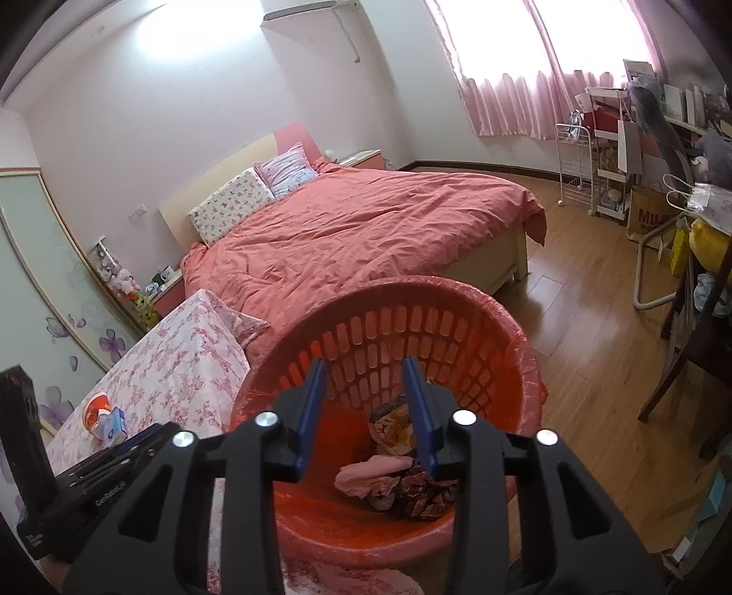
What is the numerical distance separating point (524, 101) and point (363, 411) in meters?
2.35

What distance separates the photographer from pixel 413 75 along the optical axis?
2167 millimetres

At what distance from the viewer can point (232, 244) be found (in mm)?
1756

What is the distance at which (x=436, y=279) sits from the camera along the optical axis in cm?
28.3

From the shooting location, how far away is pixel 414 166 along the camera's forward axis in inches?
120.79

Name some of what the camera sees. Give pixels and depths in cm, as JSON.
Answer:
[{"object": "basket", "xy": [462, 320], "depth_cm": 27.8}]

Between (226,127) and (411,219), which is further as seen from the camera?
(226,127)

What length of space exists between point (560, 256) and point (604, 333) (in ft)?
1.79

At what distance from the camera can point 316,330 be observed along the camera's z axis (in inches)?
13.14

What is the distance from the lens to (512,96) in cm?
152.6

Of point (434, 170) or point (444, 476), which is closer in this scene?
point (444, 476)

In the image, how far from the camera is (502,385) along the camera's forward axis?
0.727 feet

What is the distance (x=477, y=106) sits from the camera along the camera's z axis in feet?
6.15

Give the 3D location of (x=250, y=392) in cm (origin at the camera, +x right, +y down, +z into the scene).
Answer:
(-12.1, 9.9, 27.0)

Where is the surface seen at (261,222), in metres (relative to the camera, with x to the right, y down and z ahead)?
(-0.729, -0.547, 1.859)

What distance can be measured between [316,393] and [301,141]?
8.860 ft

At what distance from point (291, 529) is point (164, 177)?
268.5 cm

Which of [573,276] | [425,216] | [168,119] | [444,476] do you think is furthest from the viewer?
[168,119]
